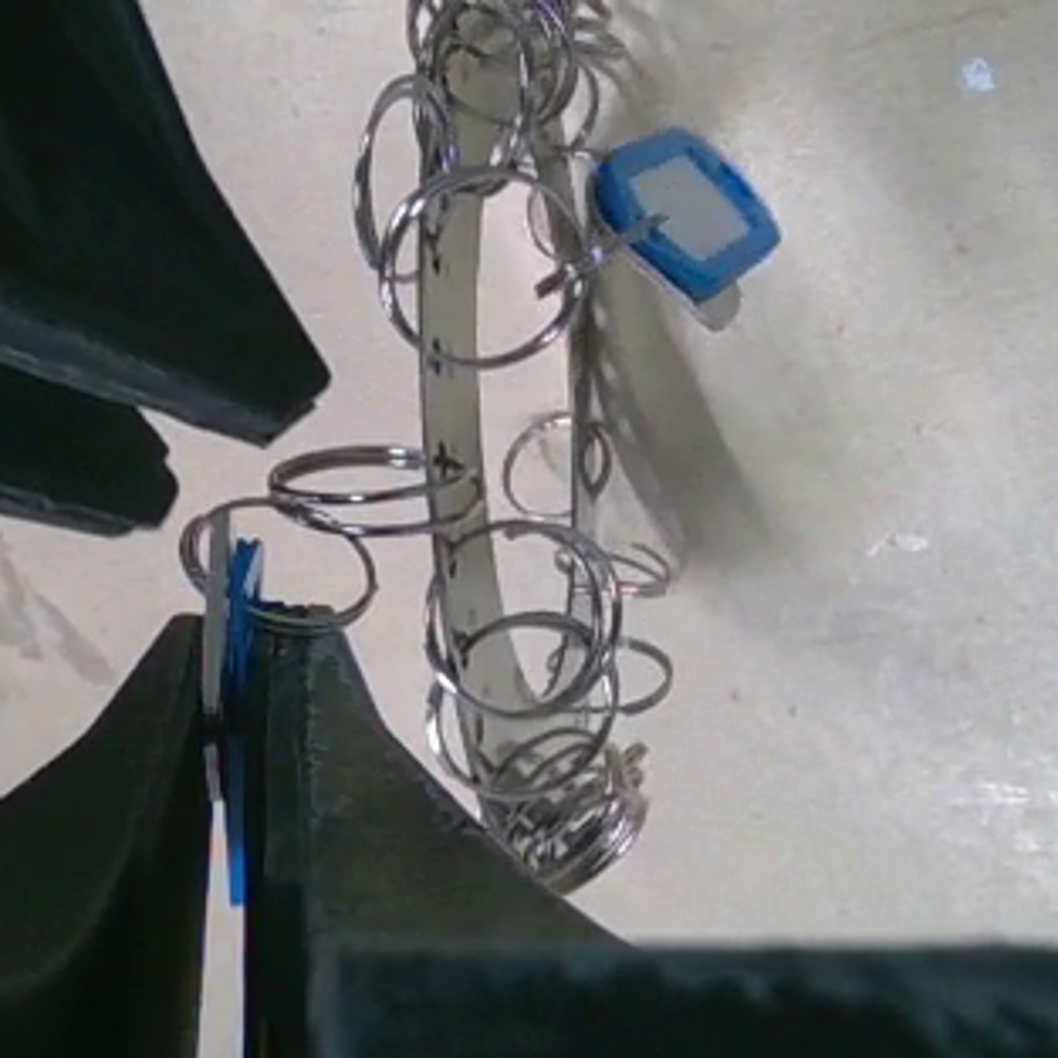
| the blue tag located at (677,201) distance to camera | 26 centimetres. |
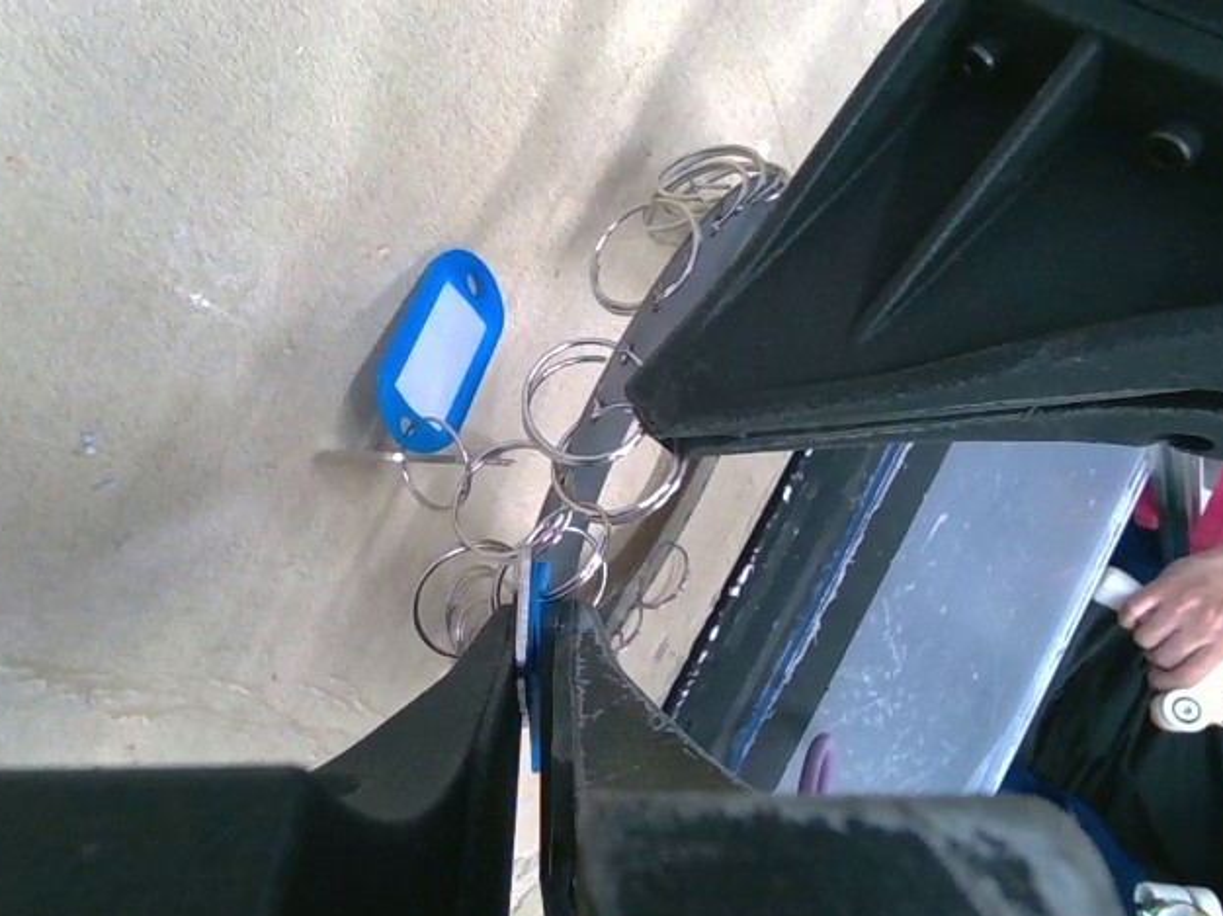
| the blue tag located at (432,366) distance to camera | 18 centimetres. |
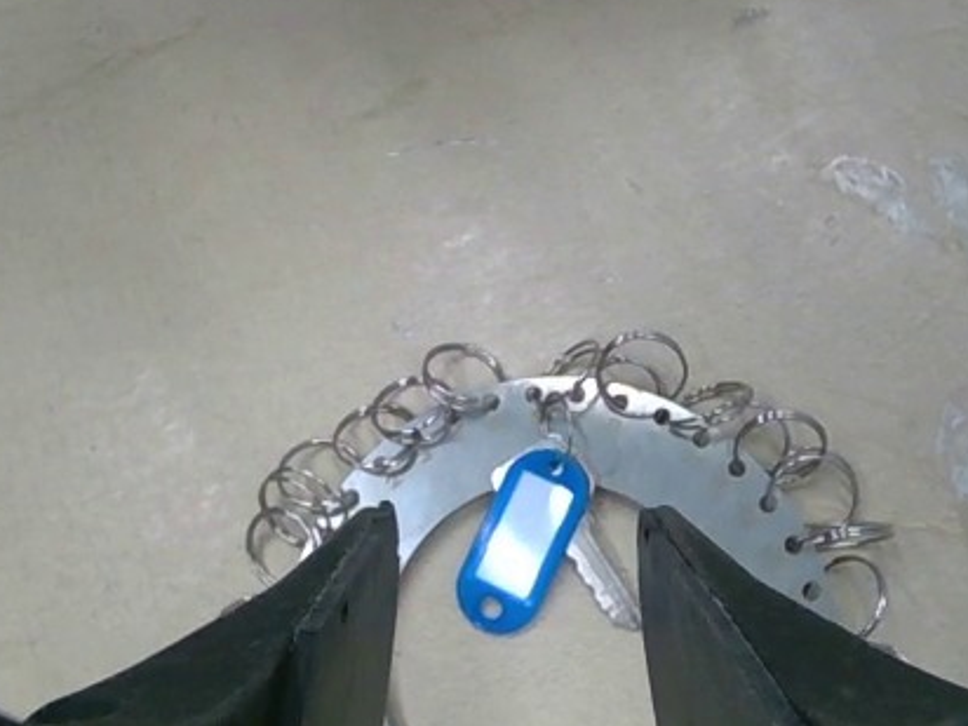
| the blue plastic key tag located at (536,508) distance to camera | 26 centimetres. |
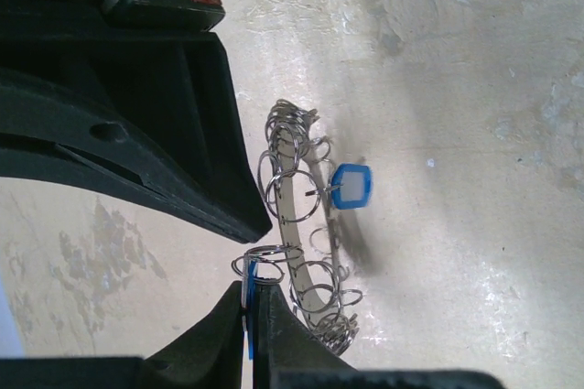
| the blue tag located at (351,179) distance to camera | 28 centimetres. |
